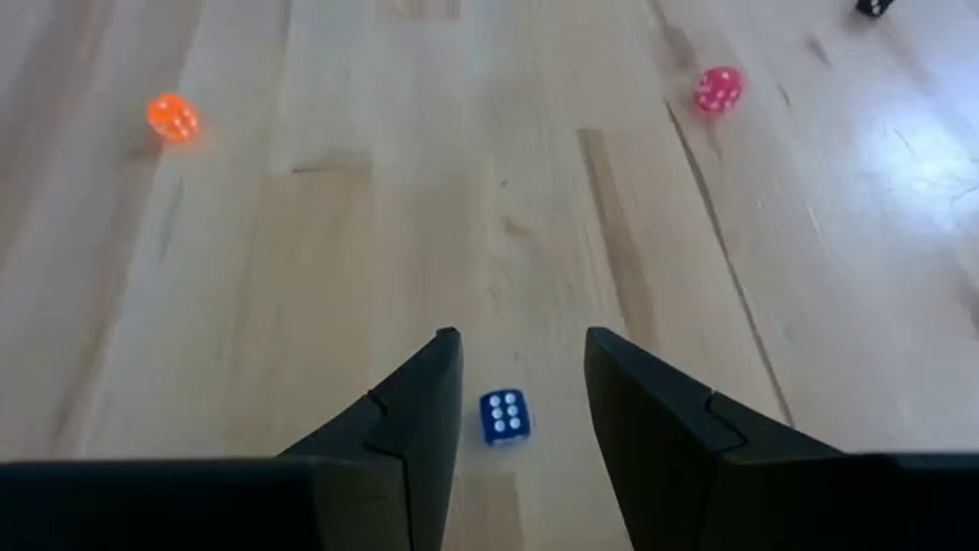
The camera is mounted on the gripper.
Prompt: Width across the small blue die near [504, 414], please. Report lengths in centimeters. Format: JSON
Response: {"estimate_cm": 1.4}

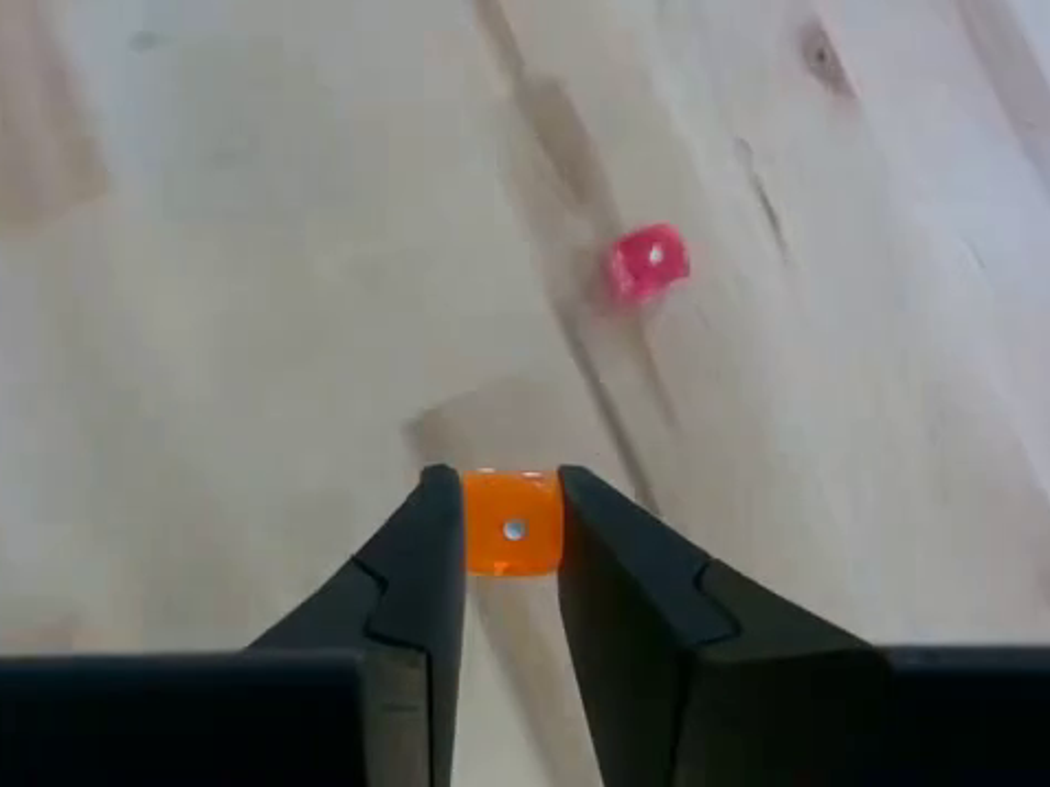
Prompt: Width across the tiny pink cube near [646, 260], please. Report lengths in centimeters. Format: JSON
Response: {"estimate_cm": 2.0}

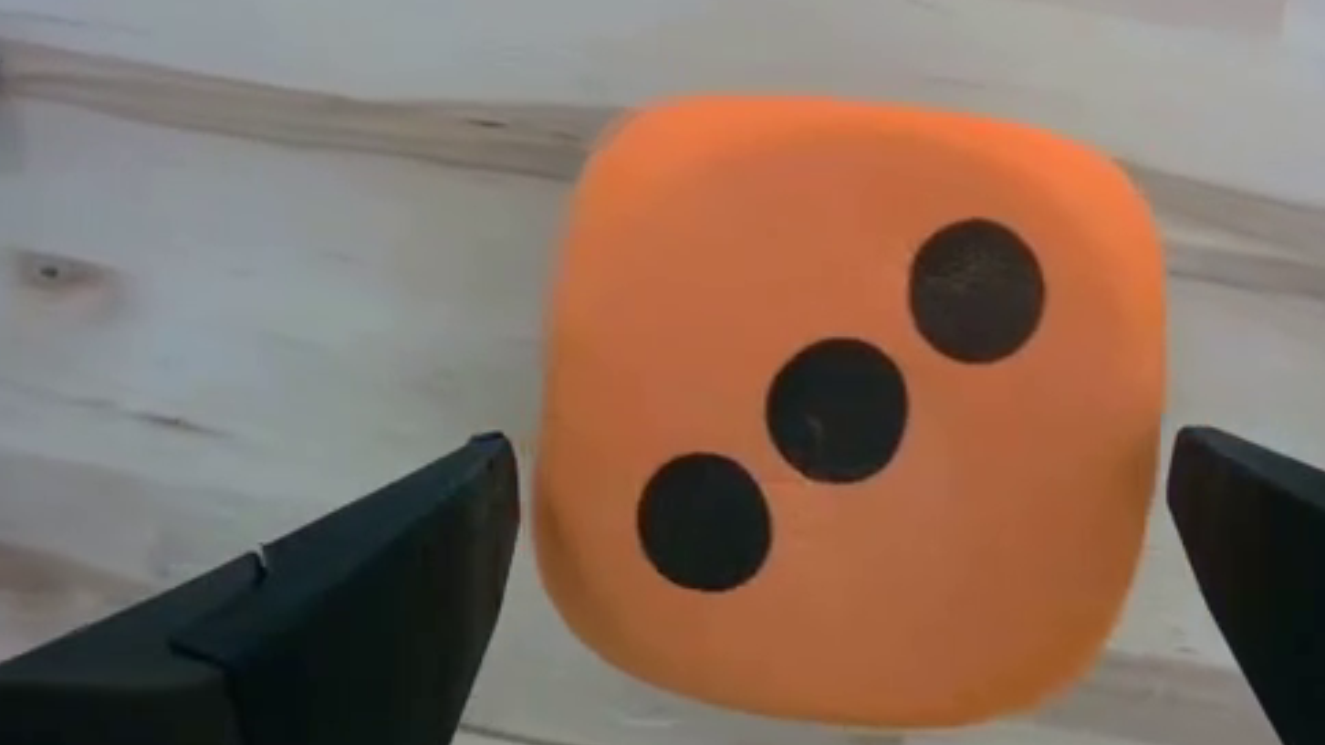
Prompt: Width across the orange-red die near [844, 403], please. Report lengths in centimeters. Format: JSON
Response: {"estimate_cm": 7.6}

